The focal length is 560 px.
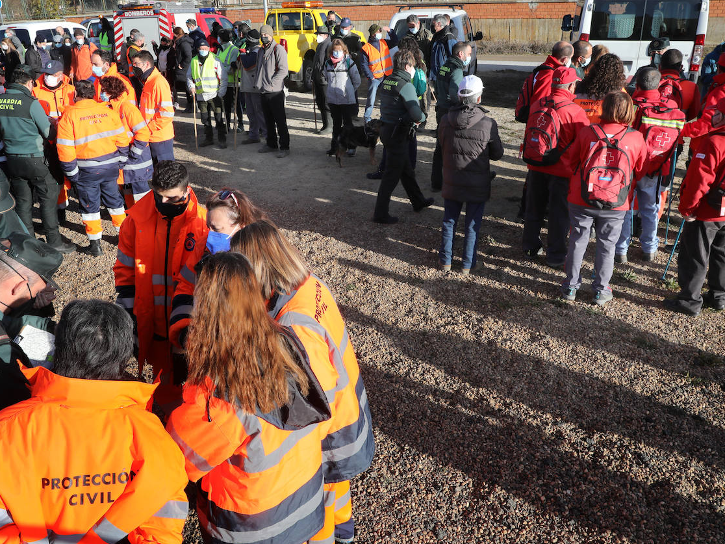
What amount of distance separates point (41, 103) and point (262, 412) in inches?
276

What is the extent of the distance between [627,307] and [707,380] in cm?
107

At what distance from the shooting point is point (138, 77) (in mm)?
7235

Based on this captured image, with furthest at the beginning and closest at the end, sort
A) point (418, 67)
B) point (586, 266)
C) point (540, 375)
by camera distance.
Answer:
point (418, 67), point (586, 266), point (540, 375)

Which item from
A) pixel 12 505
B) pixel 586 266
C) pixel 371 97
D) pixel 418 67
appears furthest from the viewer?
pixel 371 97

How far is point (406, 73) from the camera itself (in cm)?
672

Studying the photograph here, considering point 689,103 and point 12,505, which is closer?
point 12,505

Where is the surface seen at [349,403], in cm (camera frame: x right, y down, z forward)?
(-6, 57, 244)

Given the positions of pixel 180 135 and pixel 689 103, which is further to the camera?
pixel 180 135

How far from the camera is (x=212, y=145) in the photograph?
36.3 ft

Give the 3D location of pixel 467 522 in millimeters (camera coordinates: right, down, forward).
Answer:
(597, 1432, 3245)

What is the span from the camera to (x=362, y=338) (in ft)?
16.4

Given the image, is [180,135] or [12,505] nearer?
[12,505]

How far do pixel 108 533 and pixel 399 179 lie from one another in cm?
568

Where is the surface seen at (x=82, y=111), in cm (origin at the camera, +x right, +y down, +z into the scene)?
(-290, -166, 561)

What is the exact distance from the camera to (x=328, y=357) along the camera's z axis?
7.18 ft

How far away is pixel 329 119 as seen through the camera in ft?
42.6

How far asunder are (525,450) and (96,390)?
2.84 metres

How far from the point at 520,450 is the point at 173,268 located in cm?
252

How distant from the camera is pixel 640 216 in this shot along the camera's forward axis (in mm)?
6156

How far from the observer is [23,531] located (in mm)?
1805

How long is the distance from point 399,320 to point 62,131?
12.9 ft

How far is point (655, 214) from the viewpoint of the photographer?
6.03m
